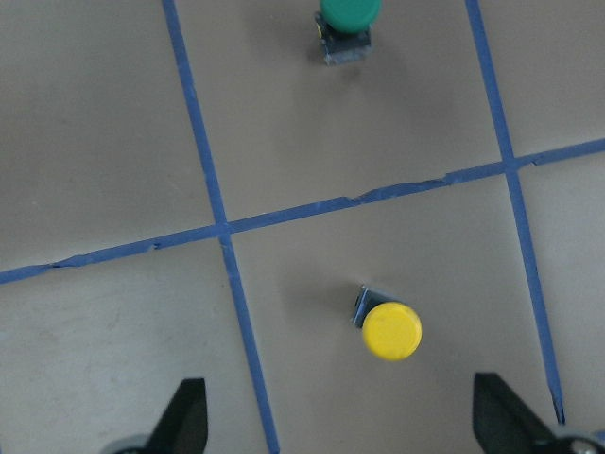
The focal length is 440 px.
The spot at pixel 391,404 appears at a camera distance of 0.365 m.
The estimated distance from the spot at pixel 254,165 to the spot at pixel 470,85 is 0.184 m.
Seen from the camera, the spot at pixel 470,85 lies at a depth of 0.350 m.
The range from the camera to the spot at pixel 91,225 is 0.366 m.
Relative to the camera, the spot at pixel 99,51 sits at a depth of 0.359 m.
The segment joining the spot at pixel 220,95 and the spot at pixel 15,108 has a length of 0.172 m.
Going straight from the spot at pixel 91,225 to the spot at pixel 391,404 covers 0.291 m.
